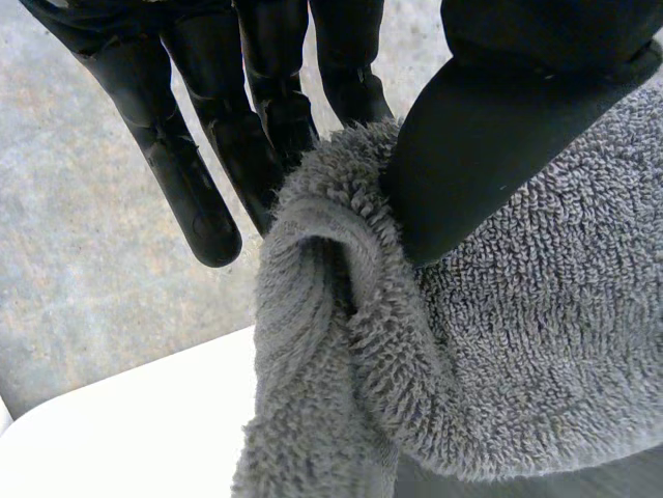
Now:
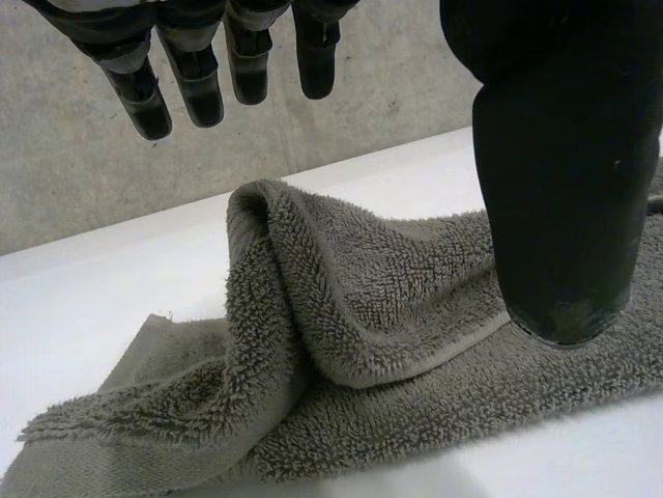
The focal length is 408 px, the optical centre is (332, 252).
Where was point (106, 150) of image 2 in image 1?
[186, 280]
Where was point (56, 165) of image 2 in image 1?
[142, 297]
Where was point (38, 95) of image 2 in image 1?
[131, 238]
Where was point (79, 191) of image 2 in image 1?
[161, 319]
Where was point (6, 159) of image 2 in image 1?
[100, 296]
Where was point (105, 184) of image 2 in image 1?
[184, 311]
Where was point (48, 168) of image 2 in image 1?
[135, 301]
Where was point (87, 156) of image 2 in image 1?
[169, 287]
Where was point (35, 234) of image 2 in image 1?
[121, 362]
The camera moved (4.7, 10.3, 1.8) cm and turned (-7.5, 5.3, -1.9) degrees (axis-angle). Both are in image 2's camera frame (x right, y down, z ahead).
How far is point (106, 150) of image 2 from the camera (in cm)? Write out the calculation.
Match in image 1: (186, 280)
Lens distortion: small
Without the rotation = (186, 280) rotated by (7.5, -5.3, 1.9) degrees = (142, 221)
Parallax in y = 221 - 150 = 71 px
Pixels from centre = 221 - 252 = -31 px
Depth = (focal length × move down - pixels from centre × move ahead) / parallax = (408 × 10.3 - (-31) × 1.8) / 71 = (4202.4 - (-55.8)) / 71 = 4258.2 / 71 = 60.0 cm
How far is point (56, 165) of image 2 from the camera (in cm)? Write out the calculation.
Match in image 1: (142, 297)
Lens distortion: small
Without the rotation = (142, 297) rotated by (7.5, -5.3, 1.9) degrees = (94, 237)
Parallax in y = 237 - 165 = 72 px
Pixels from centre = 237 - 252 = -15 px
Depth = (focal length × move down - pixels from centre × move ahead) / parallax = (408 × 10.3 - (-15) × 1.8) / 72 = (4202.4 - (-27)) / 72 = 4229.4 / 72 = 58.7 cm
